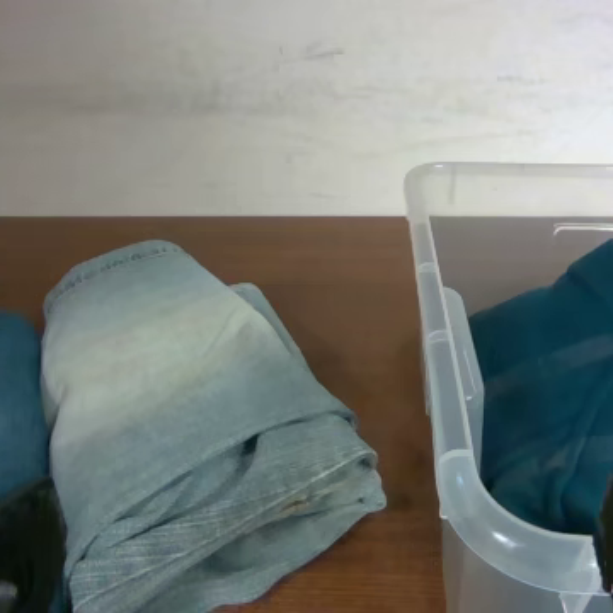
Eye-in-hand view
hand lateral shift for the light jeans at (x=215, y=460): Left: 5.6 centimetres
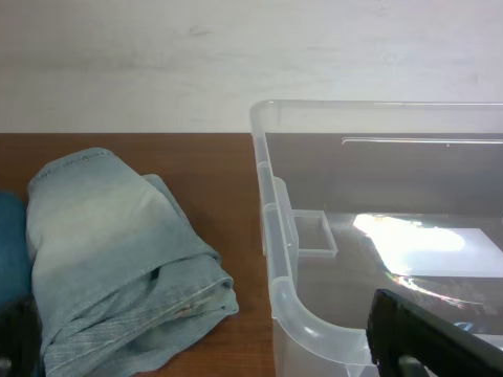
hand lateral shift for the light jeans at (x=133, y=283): Left: 5.6 centimetres
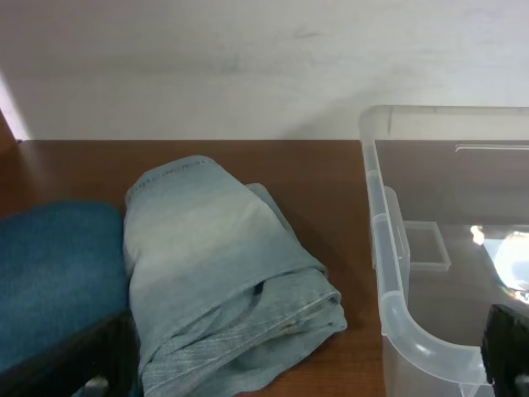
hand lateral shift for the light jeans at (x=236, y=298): Left: 5.6 centimetres
